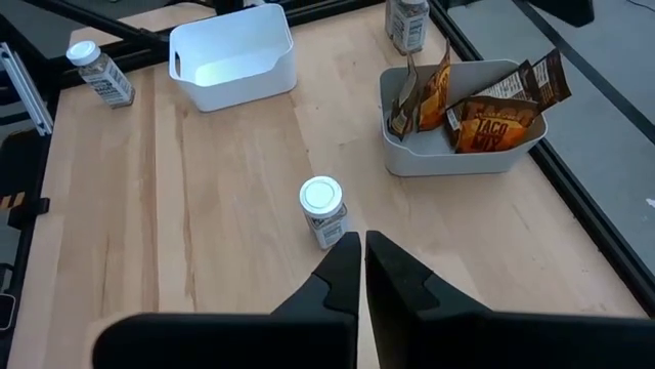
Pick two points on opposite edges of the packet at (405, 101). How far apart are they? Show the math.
True size ≈ 9.8 cm
Endpoints: (396, 136), (415, 69)
Size in the image = √((415 - 396)² + (136 - 69)²) = 70 px
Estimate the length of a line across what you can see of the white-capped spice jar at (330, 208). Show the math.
True size ≈ 4.3 cm
Endpoints: (306, 218), (344, 203)
Size in the image = √((344 - 306)² + (218 - 203)²) = 41 px
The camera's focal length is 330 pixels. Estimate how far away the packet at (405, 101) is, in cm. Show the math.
Depth = focal length × true size / size in the image = 330 × 9.8 / 70 = 46.2 cm
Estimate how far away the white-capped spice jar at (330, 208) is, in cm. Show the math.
Depth = focal length × true size / size in the image = 330 × 4.3 / 41 = 34.6 cm
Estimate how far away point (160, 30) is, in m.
0.643
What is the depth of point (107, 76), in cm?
53.4
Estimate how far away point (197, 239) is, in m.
0.450
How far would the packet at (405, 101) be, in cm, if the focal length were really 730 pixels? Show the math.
Depth = focal length × true size / size in the image = 730 × 9.8 / 70 = 102.2 cm
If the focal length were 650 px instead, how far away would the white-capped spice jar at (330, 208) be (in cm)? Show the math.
Depth = focal length × true size / size in the image = 650 × 4.3 / 41 = 68.2 cm
